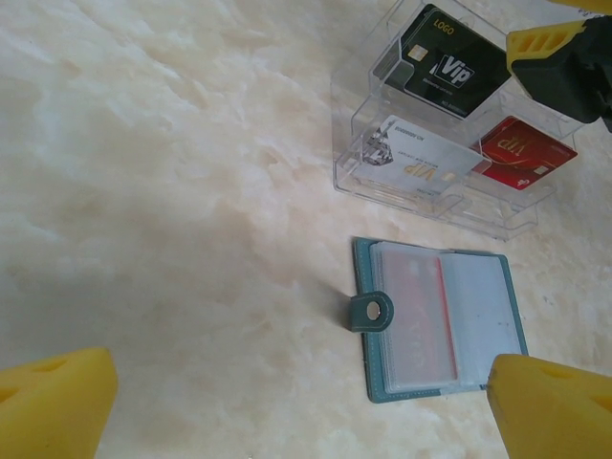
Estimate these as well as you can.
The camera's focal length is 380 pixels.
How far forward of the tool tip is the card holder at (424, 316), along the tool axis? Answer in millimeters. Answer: 135 millimeters
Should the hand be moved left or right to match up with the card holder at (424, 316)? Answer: right
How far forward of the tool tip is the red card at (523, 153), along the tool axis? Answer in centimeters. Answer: 23.0 centimeters
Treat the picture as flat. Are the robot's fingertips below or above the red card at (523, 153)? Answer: below
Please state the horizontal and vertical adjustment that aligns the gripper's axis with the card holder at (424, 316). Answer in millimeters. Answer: right: 83 millimeters and down: 90 millimeters
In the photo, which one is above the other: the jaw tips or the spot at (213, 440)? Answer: the jaw tips
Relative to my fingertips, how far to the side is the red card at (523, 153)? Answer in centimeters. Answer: right: 17.8 centimeters
